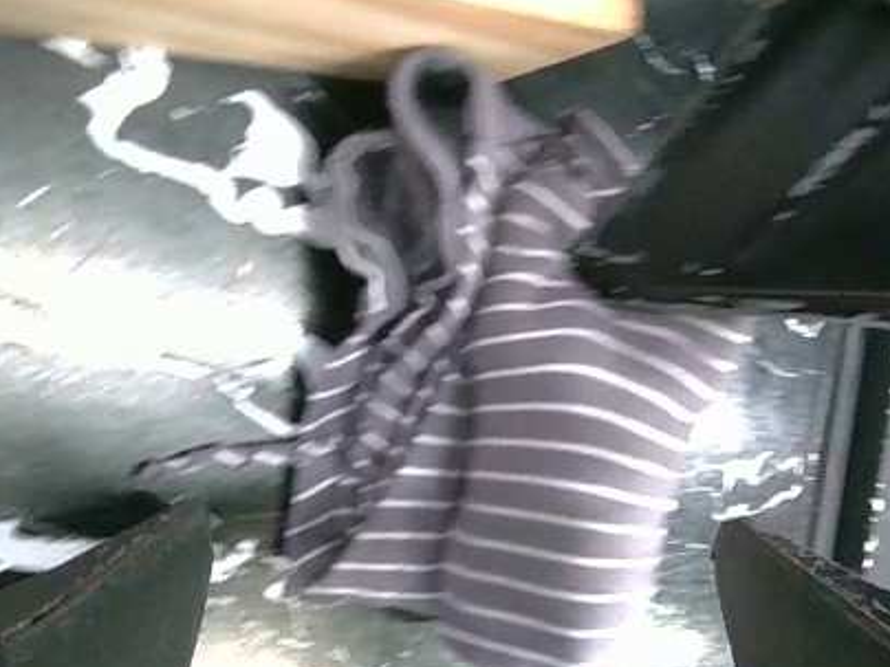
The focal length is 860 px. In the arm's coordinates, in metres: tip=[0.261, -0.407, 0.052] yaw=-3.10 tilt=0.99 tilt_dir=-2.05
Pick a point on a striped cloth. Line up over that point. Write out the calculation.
Striped cloth: pixel (490, 447)
Where the gripper would land: (390, 515)
Error right in the picture ~ 0.014 m
Error up in the picture ~ 0.013 m
Picture right, in the arm's axes = (cos(yaw), sin(yaw)) = (cos(-3.10), sin(-3.10)) = (-0.999, -0.042)
Picture up, in the arm's axes = (-sin(yaw), cos(yaw)) = (0.042, -0.999)
Move = error right * picture right + error up * picture up = 0.014 * (-0.999, -0.042) + 0.013 * (0.042, -0.999) = (-0.013, -0.014) m
Target = tip + move = (0.261, -0.407) + (-0.013, -0.014) = (0.248, -0.421) m
Distance to move = sqrt((-0.013)**2 + (-0.014)**2) = 0.019 m
Already lined up (within 0.02 m)? 0.019 < 0.02, so yes
